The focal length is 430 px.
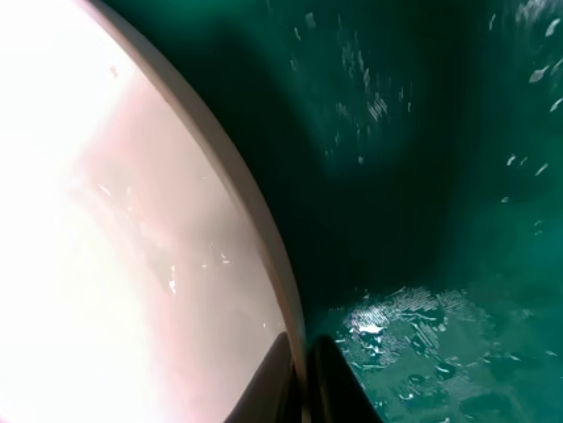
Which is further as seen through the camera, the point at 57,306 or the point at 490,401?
the point at 57,306

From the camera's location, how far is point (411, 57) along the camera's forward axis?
81 millimetres

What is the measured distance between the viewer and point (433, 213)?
0.090 metres

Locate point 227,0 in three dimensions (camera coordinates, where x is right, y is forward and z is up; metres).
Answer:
(-0.011, 0.088, 0.044)

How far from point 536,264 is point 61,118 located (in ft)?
0.372

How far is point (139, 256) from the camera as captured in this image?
4.38 inches

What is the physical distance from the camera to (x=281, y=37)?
0.286 feet

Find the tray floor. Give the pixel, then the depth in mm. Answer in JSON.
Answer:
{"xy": [543, 163], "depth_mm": 80}

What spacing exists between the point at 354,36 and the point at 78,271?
0.094m

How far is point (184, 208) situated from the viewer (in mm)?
102

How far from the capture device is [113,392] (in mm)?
131

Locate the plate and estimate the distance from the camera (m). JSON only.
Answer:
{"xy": [43, 229], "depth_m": 0.118}

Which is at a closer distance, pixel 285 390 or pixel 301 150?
pixel 285 390

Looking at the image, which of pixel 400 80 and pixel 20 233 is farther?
pixel 20 233

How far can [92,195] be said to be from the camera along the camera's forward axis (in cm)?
10.9

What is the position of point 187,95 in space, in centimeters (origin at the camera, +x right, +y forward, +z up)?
(-2.1, 9.4, 2.6)

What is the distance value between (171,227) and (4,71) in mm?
55

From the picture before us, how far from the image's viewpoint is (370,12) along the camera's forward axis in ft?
0.263

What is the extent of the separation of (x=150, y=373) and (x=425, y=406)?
7.6 centimetres
